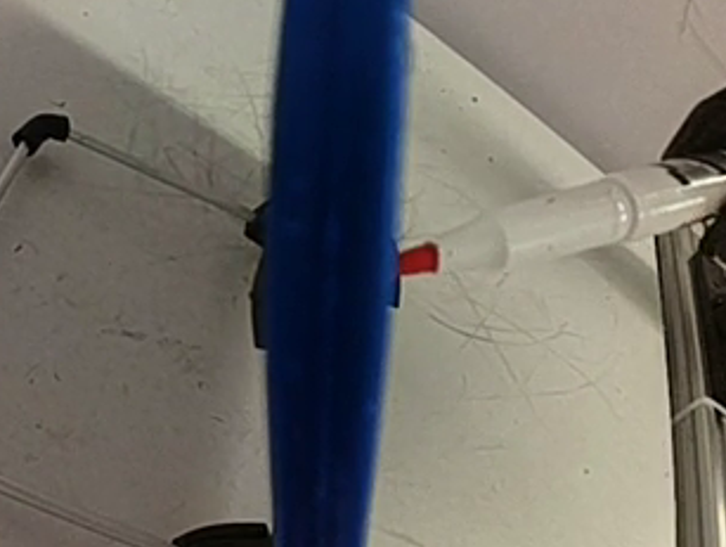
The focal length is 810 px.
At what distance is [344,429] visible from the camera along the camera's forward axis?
0.159 ft

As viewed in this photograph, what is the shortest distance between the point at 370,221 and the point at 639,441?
42.4 centimetres

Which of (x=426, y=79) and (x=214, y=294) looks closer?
(x=214, y=294)

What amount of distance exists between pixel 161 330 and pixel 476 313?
7.29 inches

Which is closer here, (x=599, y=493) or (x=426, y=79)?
(x=599, y=493)

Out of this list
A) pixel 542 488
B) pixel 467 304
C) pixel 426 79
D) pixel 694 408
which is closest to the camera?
pixel 542 488

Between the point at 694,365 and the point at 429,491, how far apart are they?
28.3 cm

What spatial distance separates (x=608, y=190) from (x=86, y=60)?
0.32 m

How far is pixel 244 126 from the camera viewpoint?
40.5 cm

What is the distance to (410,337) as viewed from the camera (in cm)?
36.9

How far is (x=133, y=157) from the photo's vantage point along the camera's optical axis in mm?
337

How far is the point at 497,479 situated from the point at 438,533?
2.02 inches

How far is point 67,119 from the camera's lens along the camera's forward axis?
31.0 centimetres

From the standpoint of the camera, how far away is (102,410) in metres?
0.25

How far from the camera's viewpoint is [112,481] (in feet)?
0.77

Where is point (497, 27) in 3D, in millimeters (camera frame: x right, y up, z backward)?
(121, 216, -683)

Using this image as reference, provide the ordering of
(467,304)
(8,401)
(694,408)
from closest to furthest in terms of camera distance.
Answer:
(8,401)
(467,304)
(694,408)

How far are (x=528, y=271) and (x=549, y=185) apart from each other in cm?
13.2

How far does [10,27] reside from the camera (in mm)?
344

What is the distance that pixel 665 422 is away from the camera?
18.01 inches

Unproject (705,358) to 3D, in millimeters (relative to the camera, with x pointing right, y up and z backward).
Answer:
(235, -62, -520)

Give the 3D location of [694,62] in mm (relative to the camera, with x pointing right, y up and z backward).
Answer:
(293, 179, -652)

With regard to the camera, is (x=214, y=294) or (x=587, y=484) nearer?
(x=214, y=294)
